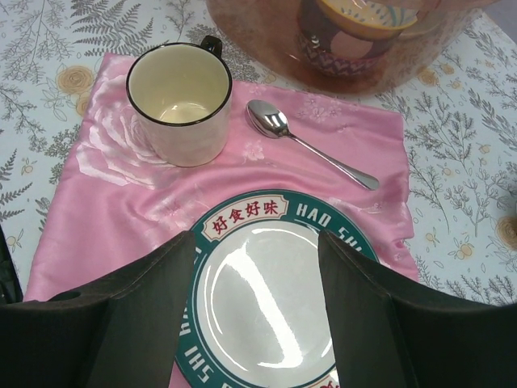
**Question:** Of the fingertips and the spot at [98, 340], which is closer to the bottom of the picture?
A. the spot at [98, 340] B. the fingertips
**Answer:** A.

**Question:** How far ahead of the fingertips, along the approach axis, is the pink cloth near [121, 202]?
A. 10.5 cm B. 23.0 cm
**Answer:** A.

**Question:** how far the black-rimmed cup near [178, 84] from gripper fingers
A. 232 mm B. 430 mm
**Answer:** A.

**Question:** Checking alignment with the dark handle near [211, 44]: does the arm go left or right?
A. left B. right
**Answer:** A.

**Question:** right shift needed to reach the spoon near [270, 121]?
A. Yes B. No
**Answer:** A.

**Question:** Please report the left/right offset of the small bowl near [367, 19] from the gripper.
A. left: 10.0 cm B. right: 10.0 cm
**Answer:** B.

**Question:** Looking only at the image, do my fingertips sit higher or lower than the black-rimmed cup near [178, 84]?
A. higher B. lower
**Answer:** B.

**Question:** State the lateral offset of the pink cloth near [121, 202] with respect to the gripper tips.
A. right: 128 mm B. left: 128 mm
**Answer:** B.

